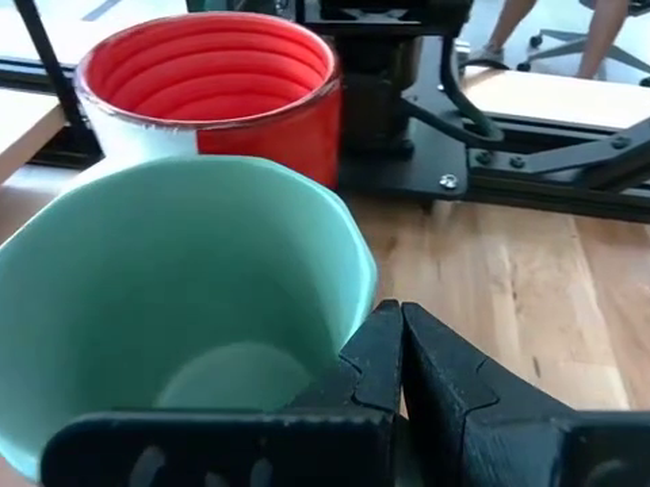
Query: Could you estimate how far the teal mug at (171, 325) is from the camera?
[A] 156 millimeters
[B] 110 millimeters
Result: [A]
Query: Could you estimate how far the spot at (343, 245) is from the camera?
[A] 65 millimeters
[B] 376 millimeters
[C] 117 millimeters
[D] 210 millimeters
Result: [C]
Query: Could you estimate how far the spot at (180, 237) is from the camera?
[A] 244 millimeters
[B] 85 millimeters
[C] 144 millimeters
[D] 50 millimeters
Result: [C]
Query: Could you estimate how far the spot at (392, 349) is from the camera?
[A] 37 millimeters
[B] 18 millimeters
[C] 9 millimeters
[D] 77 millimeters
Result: [D]
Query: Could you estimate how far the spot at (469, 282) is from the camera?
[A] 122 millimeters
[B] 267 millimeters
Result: [B]
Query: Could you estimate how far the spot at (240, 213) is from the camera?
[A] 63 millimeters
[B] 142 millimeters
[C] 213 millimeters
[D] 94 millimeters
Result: [B]
